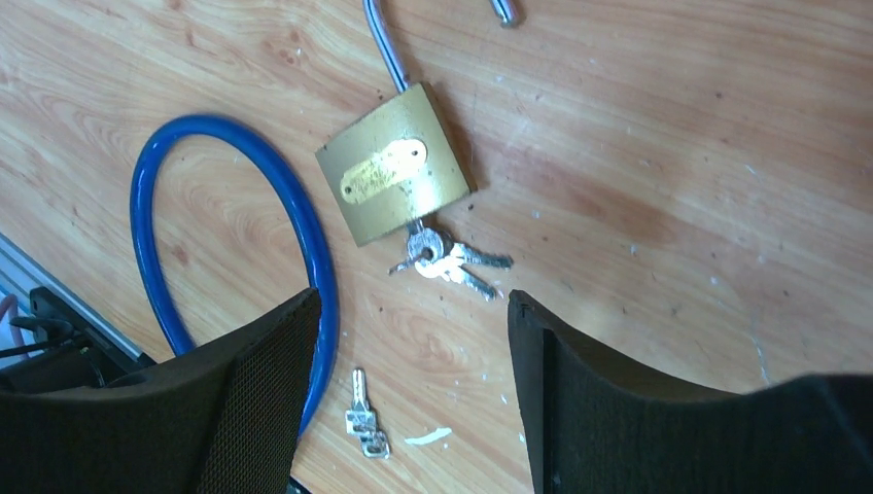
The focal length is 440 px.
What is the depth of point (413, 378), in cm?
23.7
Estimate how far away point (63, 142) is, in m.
0.339
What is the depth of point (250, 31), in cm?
22.7
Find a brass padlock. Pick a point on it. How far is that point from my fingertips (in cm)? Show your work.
Where the fingertips would meet: at (414, 302), depth ≈ 14.9 cm
Brass padlock: at (392, 172), depth ≈ 19.0 cm
Forward = object depth - fingertip depth = 19.0 - 14.9 = 4.1 cm
Right of the fingertips ≈ -1.1 cm
Down from the fingertips ≈ -5.0 cm
Straight-line distance = √(forward² + right² + down²) = √(4.1² + (-1.1)² + (-5.0)²) = 6.6 cm
